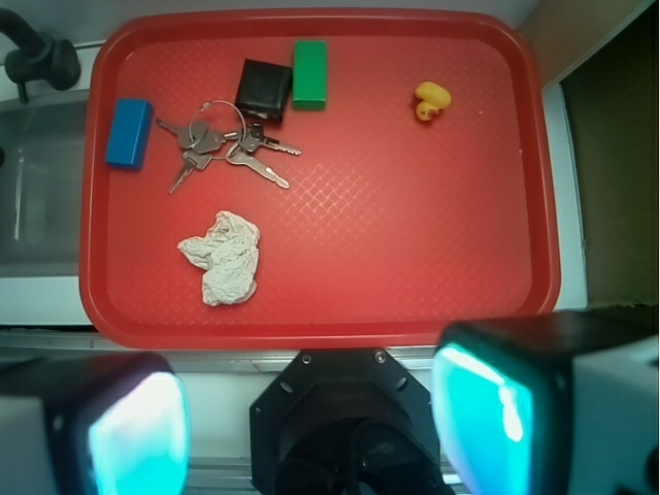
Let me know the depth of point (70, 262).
29.3cm.
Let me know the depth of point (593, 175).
29.4cm.
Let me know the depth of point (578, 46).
25.5cm.
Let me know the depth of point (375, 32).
31.4cm.
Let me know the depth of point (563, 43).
27.1cm.
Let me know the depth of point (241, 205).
29.8cm.
